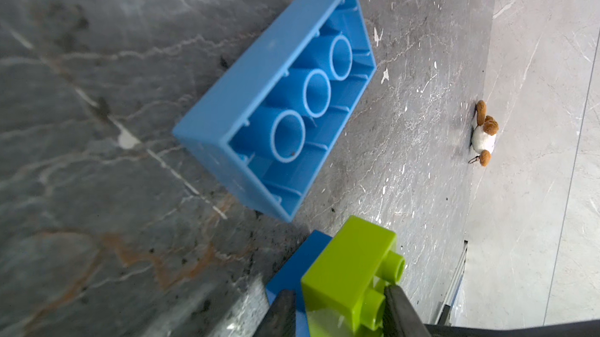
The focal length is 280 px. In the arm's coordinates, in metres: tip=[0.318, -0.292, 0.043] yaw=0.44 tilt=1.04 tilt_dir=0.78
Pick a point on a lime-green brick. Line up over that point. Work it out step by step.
Lime-green brick: at (357, 265)
Going straight down, the gripper lands at: (338, 306)
Error right in the image ~ 0.002 m
Error up in the image ~ 0.016 m
Image right, in the arm's axes = (cos(yaw), sin(yaw)) = (cos(0.44), sin(0.44)) = (0.905, 0.426)
Image up, in the arm's axes = (-sin(yaw), cos(yaw)) = (-0.426, 0.905)
Move = error right * image right + error up * image up = 0.002 * (0.905, 0.426) + 0.016 * (-0.426, 0.905) = (-0.005, 0.015) m
New position = tip + move = (0.318, -0.292) + (-0.005, 0.015) = (0.313, -0.277) m
Distance to move = sqrt((-0.005)**2 + 0.015**2) = 0.016 m
Lined up to begin with (within 0.02 m)? 0.016 < 0.02, so yes
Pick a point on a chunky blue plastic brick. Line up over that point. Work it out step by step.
Chunky blue plastic brick: at (261, 130)
Going straight down, the gripper lands at: (338, 306)
Error right in the image ~ -0.024 m
Error up in the image ~ 0.059 m
Image right, in the arm's axes = (cos(yaw), sin(yaw)) = (cos(0.44), sin(0.44)) = (0.905, 0.426)
Image up, in the arm's axes = (-sin(yaw), cos(yaw)) = (-0.426, 0.905)
Move = error right * image right + error up * image up = -0.024 * (0.905, 0.426) + 0.059 * (-0.426, 0.905) = (-0.047, 0.043) m
New position = tip + move = (0.318, -0.292) + (-0.047, 0.043) = (0.271, -0.249) m
Distance to move = sqrt((-0.047)**2 + 0.043**2) = 0.064 m
Lined up to begin with (within 0.02 m)? 0.064 >= 0.02, so no
